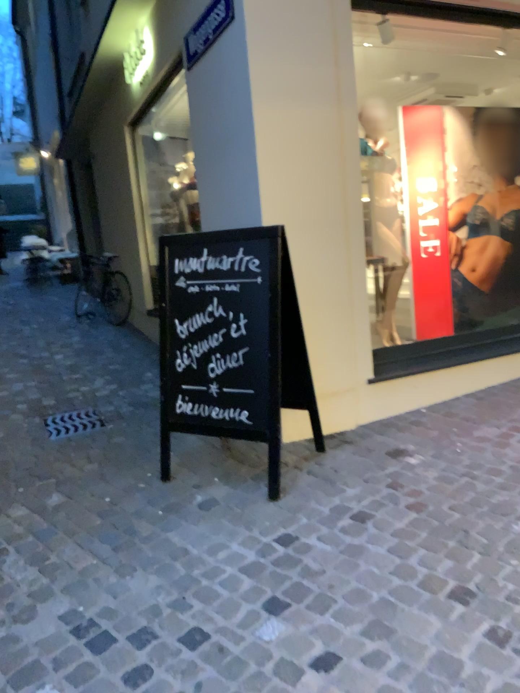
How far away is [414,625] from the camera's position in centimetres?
174

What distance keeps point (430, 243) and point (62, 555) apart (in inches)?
137

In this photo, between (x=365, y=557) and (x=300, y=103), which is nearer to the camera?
(x=365, y=557)

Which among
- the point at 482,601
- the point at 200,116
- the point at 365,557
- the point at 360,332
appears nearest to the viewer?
the point at 482,601

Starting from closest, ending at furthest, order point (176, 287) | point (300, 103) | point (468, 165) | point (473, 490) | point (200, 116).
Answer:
point (473, 490) → point (176, 287) → point (300, 103) → point (200, 116) → point (468, 165)

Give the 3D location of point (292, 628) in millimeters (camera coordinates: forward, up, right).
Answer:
(1789, -892, 104)

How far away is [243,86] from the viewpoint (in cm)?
307

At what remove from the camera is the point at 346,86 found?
3.21 m

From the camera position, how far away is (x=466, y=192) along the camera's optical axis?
15.2ft

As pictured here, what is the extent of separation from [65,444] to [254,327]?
163cm

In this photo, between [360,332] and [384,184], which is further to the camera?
[384,184]

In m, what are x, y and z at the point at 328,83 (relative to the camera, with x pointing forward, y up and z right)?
(3.19, 1.40, 0.38)

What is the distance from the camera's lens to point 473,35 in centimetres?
405

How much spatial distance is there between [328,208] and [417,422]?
1.37 meters

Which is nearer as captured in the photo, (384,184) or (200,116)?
(200,116)

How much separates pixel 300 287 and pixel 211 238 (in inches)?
26.2

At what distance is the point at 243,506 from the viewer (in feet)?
8.50

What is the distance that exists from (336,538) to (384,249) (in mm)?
2413

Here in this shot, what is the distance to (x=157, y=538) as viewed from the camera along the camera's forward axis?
238cm

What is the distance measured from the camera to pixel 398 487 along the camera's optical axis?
264 cm

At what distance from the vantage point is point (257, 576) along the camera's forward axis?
2066mm

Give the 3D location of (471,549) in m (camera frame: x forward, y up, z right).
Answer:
(2.10, -0.76, 0.77)

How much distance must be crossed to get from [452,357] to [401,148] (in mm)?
1658
